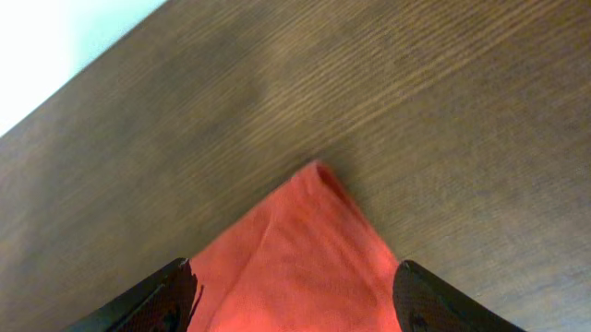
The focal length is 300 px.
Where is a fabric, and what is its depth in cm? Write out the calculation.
Position in the image: (296, 268)
Edges: (209, 246), (386, 246)
Size in the image = 386 - 209 = 177 px
Real size: about 8.9 cm
Distance from the camera = focal length * real size / size in the image = 300 * 8.9 / 177 = 15.1 cm
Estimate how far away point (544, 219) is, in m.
0.113
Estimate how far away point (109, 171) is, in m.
0.192
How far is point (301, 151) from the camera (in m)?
0.150
